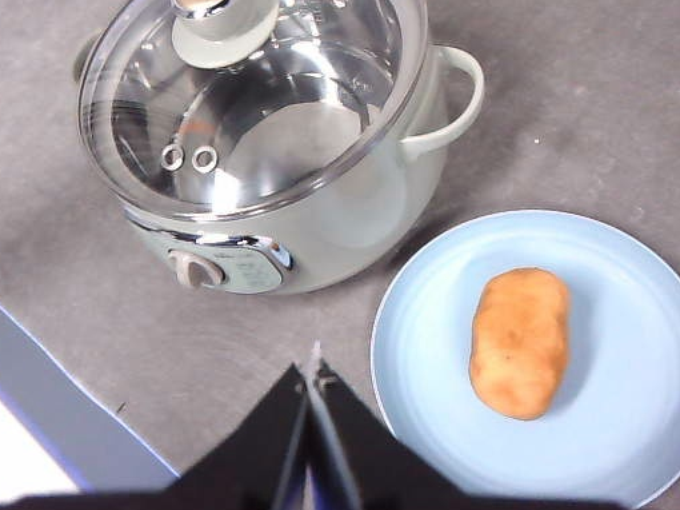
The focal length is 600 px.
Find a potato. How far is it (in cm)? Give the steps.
Pixel: (520, 353)
Edges: (513, 417), (527, 268)
Span in pixels = √((527 − 513)² + (417 − 268)²) = 150 px
True span ≈ 9.0 cm
Depth = focal length × true span ÷ span in pixels = 600 × 9.0 ÷ 150 = 36.0 cm
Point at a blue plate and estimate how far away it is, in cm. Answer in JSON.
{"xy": [624, 426], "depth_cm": 36.2}
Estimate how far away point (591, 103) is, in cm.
46.4
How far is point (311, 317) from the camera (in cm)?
45.5
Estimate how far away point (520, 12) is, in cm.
51.9
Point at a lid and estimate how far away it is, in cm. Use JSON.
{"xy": [310, 30], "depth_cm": 47.3}
